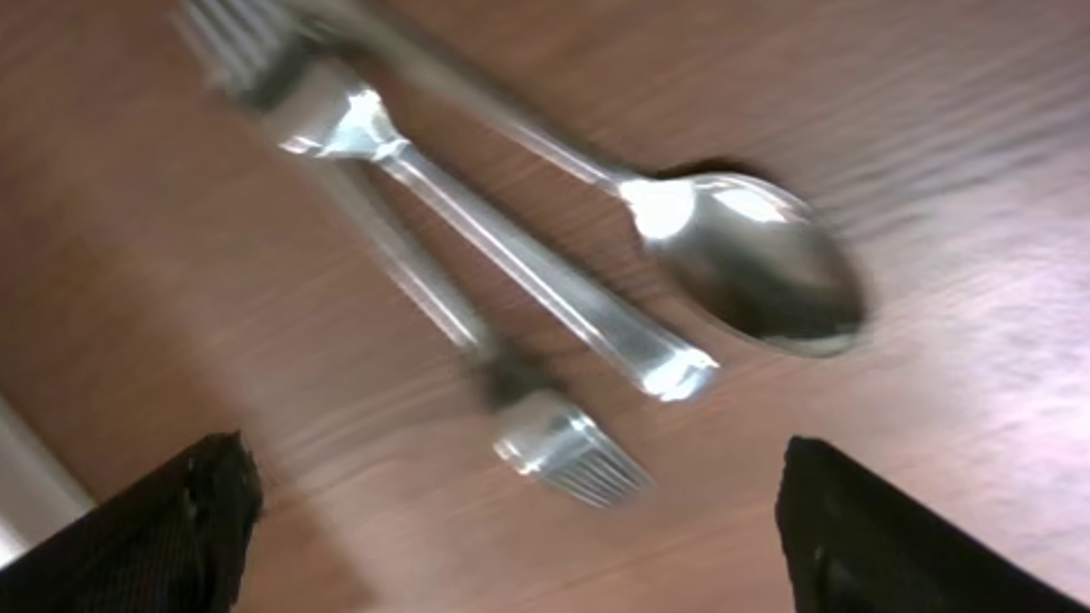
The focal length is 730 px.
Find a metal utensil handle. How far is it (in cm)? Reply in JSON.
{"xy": [665, 366], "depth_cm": 22.5}
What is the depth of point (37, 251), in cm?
24.0
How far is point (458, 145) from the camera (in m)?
0.210
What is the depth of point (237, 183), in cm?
22.3
